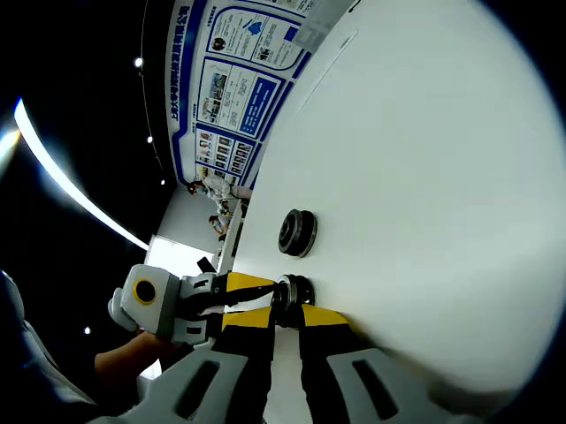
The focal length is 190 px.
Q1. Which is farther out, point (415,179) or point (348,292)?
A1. Point (348,292).

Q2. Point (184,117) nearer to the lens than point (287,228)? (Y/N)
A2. N.

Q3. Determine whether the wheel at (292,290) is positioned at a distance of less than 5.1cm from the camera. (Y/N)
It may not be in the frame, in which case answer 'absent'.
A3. N.

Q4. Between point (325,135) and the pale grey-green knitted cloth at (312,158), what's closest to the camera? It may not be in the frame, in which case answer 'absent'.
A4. absent

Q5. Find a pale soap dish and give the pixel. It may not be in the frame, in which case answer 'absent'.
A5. absent

